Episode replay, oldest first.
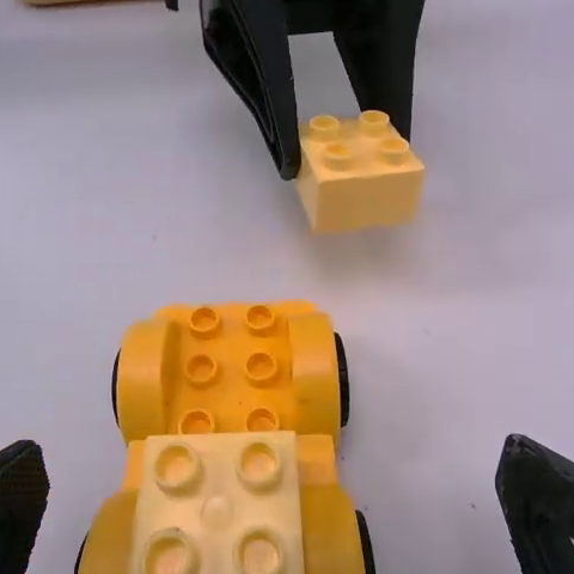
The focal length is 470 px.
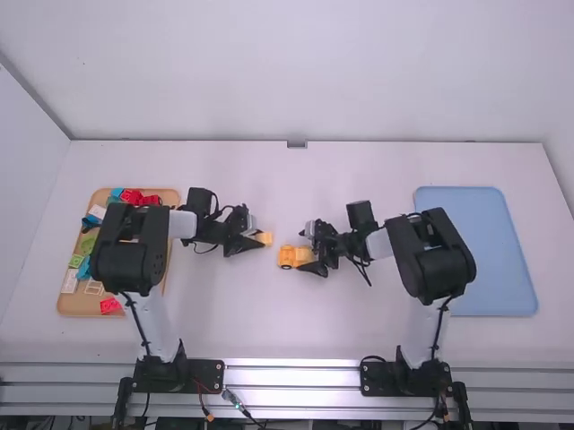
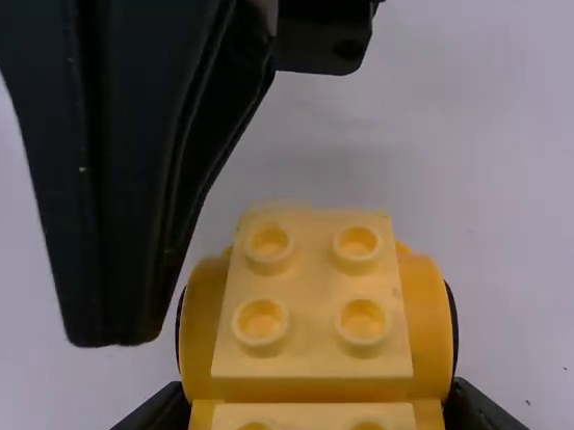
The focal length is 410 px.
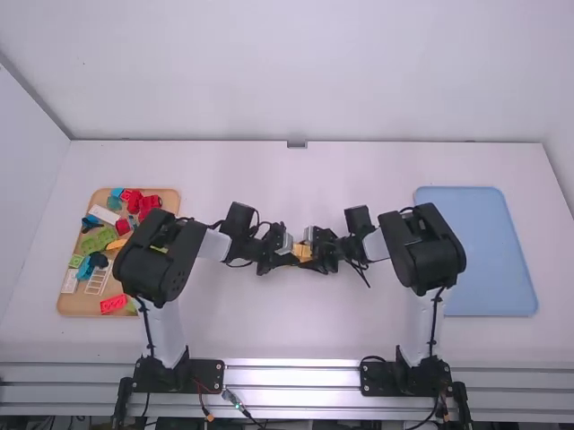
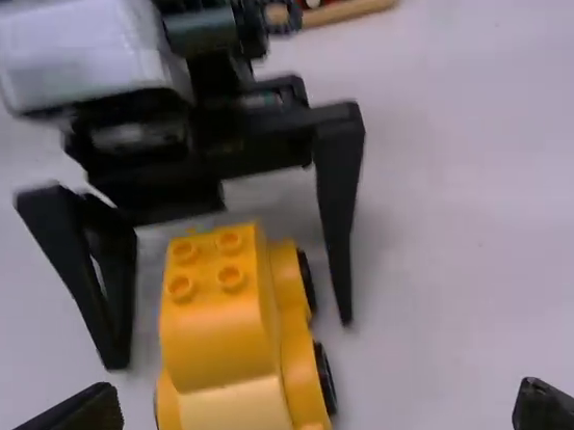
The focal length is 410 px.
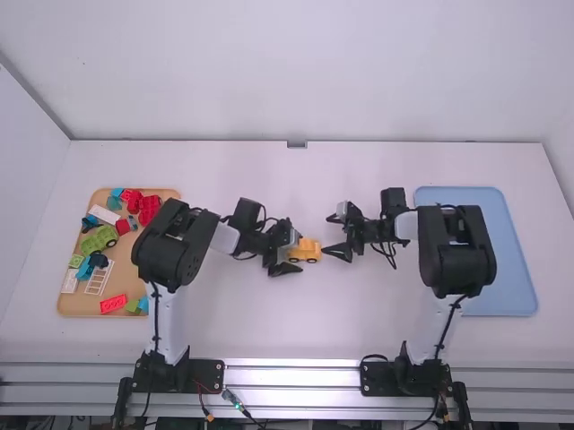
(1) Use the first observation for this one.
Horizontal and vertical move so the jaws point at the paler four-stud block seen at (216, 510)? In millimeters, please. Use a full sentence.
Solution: Aiming the tool tip at the paler four-stud block seen at (216, 510) without moving forward requires 10 millimeters to the left and 1 millimeter down.
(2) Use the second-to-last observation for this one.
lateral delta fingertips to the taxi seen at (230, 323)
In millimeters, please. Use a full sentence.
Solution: The lateral shift required before the jaws line up with the taxi seen at (230, 323) is 26 millimeters to the left.
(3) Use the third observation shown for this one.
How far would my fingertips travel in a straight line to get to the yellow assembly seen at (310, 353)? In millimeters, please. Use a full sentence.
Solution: Distance from the claw tips to the yellow assembly seen at (310, 353) is estimated at 33 millimeters.
